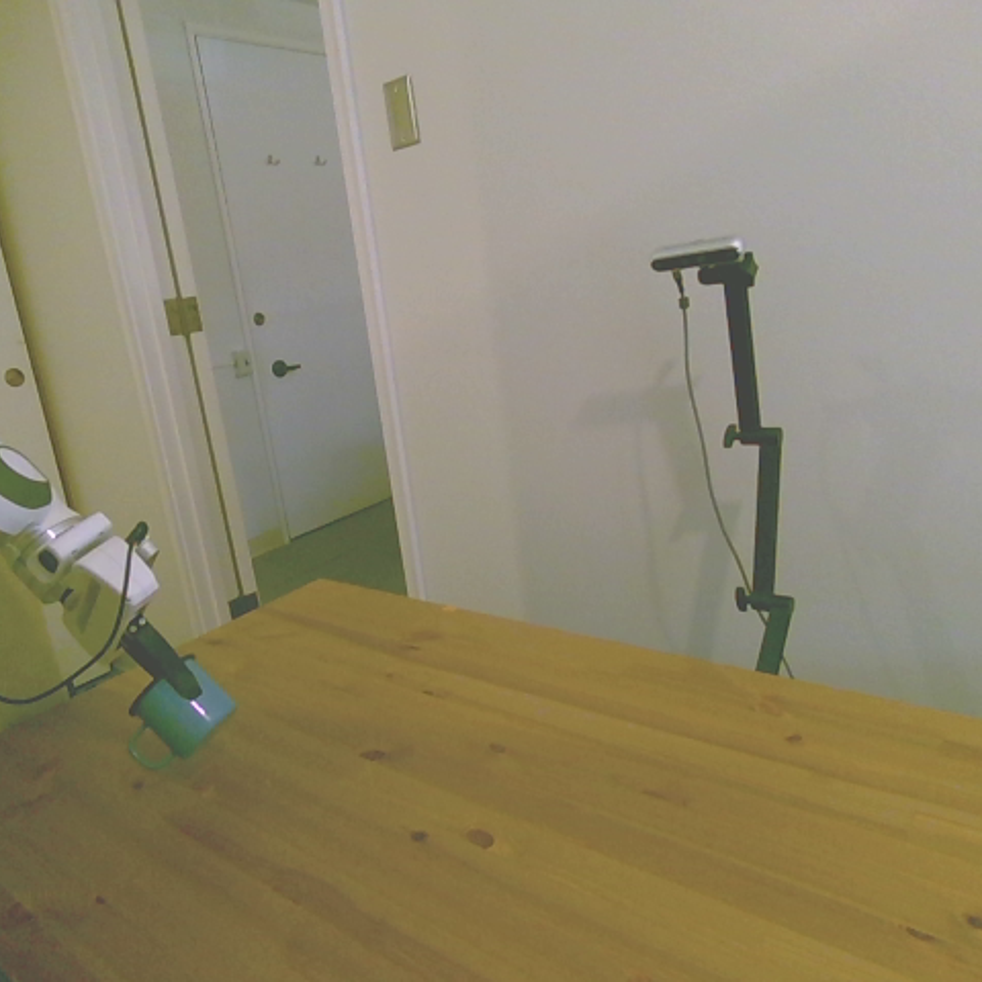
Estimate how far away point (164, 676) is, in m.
0.845
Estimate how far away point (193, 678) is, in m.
0.853
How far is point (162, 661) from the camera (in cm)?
84.0
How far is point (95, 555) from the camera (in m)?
0.781
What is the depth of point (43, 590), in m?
0.820
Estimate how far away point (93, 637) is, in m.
0.881
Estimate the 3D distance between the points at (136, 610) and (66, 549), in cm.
10.4
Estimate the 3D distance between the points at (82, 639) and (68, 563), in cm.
15.5
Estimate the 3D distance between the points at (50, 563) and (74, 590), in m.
0.044
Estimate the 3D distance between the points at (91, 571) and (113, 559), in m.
0.023
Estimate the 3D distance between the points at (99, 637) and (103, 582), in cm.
12.8
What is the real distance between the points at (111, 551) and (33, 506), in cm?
8.3
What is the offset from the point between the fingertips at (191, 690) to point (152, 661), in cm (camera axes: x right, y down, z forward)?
-3.7, -3.3, -1.3
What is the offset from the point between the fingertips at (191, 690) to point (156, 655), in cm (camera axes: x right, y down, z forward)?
-3.1, -4.0, -1.6
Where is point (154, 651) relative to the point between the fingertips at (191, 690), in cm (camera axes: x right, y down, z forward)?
-3.3, -4.4, -1.6
